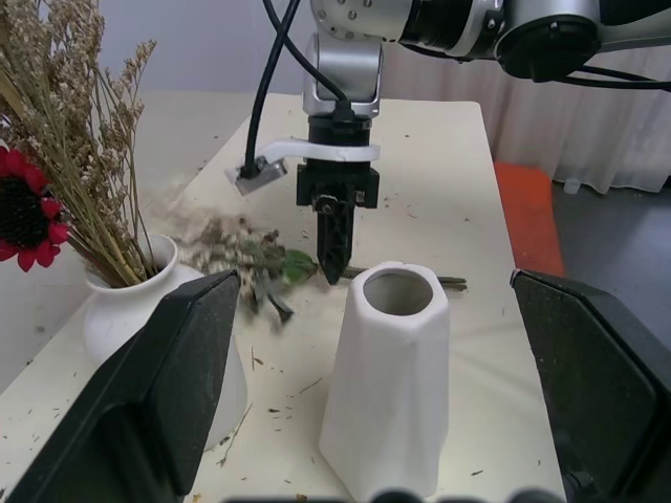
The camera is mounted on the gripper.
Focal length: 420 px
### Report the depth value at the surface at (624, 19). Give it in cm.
Approximately 26.9 cm.

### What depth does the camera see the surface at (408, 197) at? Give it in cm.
I'd say 47.9 cm.

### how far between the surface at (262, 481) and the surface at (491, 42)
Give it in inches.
Around 12.8 in, point to point.

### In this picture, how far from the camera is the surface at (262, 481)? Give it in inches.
The camera is 9.4 in from the surface at (262, 481).

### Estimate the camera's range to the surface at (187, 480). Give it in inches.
2.8 in.

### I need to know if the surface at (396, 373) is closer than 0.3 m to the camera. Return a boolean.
True

